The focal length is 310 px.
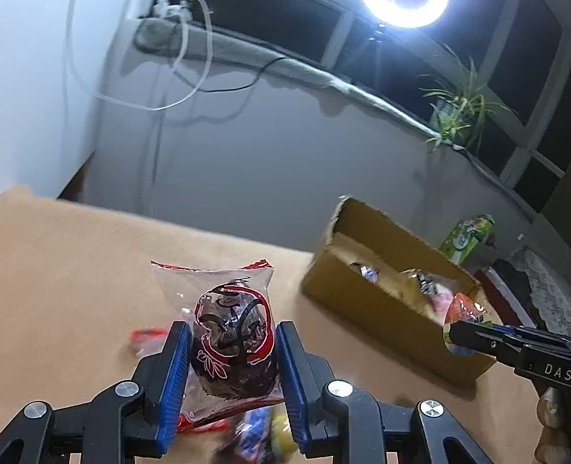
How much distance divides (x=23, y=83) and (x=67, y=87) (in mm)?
147

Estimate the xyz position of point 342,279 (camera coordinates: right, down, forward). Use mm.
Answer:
(55, 45, 294)

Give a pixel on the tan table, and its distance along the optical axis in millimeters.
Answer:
(37, 278), 190 millimeters

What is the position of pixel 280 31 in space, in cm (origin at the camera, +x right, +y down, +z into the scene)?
(1.7, -91.3, 120.9)

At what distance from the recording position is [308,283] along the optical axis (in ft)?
1.036

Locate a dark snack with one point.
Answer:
(234, 319)

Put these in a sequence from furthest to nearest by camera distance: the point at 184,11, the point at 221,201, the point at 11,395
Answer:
1. the point at 221,201
2. the point at 184,11
3. the point at 11,395

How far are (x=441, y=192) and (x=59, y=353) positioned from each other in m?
1.000

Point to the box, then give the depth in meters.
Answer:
[381, 314], 0.296 meters

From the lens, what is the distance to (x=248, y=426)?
0.169 metres

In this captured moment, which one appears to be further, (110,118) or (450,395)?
(110,118)

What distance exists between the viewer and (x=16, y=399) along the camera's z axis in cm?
11.7

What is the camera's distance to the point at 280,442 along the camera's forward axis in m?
0.168

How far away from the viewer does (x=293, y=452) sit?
0.181 m

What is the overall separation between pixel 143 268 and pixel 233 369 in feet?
0.632

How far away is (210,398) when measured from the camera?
0.100m

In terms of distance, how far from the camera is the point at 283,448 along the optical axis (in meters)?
0.167

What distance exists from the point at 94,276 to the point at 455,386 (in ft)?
1.365

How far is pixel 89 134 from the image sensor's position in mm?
540

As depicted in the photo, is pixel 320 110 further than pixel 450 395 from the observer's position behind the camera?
Yes
